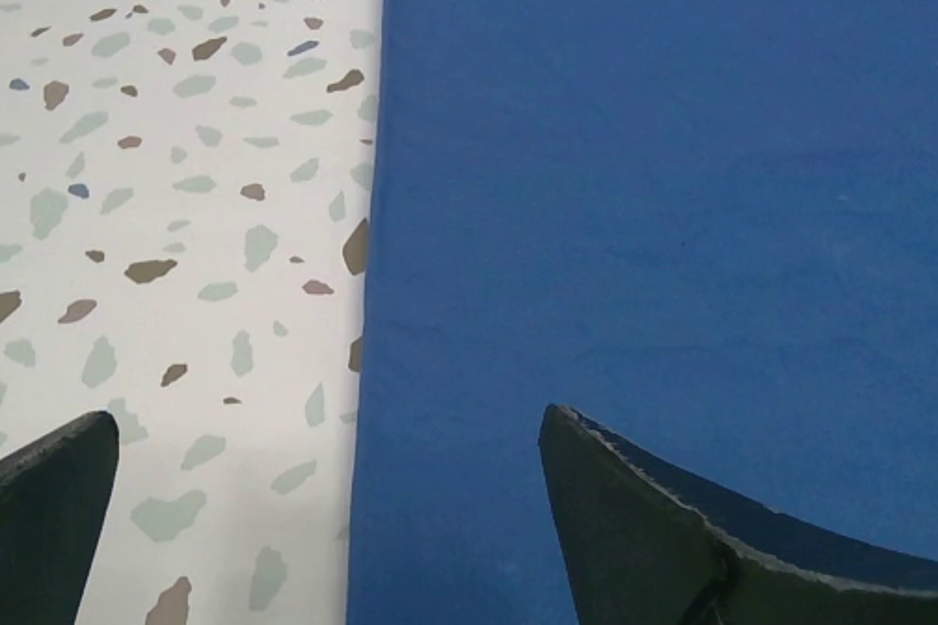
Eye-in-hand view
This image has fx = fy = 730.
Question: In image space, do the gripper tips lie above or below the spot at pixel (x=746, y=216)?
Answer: below

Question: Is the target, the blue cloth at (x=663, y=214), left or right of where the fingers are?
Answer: right

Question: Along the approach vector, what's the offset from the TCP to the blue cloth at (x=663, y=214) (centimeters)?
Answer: 11.9 cm

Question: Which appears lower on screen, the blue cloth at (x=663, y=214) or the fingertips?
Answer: the fingertips

